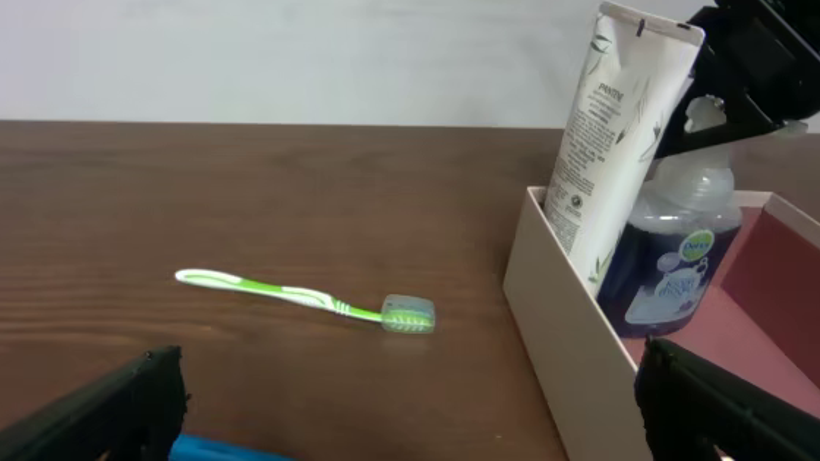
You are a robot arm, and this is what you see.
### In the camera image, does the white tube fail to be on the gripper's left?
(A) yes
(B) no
A

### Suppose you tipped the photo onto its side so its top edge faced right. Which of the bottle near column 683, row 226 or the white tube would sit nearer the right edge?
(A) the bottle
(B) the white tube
B

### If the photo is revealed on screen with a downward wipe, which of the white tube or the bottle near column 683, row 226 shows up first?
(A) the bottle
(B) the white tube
B

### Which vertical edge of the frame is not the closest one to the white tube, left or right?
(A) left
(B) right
A

